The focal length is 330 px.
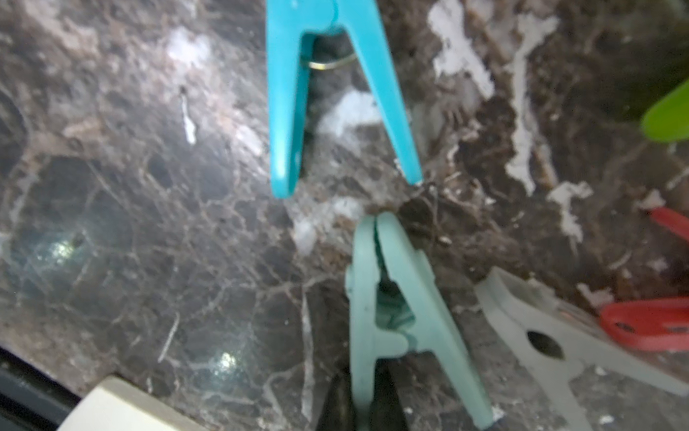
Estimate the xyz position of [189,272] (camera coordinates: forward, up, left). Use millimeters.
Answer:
(89, -14, 40)

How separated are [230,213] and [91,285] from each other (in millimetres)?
46

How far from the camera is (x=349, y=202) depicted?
0.08m

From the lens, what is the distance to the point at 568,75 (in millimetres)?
63

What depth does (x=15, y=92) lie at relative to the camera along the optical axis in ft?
0.24

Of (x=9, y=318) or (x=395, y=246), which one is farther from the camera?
(x=9, y=318)

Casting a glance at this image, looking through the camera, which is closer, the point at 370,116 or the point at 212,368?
the point at 370,116

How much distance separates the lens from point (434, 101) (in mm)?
67

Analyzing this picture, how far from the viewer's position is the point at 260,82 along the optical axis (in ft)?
0.23

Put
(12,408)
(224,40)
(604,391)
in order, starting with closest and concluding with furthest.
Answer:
(224,40) < (604,391) < (12,408)

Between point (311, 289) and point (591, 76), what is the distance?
0.251ft

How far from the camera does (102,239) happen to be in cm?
8.7

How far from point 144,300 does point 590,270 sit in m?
0.12

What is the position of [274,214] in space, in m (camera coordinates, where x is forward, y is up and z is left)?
(0.080, 0.000, 0.016)

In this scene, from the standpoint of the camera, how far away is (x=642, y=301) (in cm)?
8.0

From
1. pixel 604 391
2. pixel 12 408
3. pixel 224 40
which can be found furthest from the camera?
pixel 12 408

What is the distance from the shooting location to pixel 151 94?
72 millimetres

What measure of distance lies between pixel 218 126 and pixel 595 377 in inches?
4.60

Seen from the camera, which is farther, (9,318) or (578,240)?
(9,318)

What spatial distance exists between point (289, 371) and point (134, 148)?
0.07 meters

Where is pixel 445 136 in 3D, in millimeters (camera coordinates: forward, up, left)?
(70, 16, -22)

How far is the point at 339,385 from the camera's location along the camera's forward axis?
0.288 ft

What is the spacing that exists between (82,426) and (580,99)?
6.20 inches
